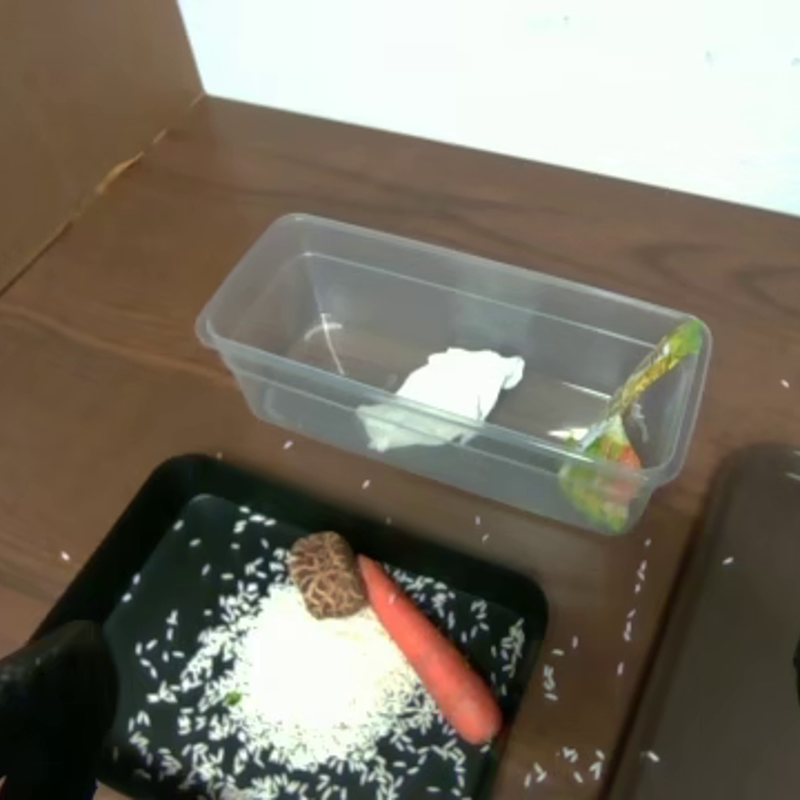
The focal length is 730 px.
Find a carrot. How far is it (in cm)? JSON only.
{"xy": [463, 696], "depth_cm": 39.4}
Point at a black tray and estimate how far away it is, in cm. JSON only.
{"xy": [196, 490], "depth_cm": 49.2}
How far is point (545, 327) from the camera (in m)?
0.521
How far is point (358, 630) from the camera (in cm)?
44.0
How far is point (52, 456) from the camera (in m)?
0.525
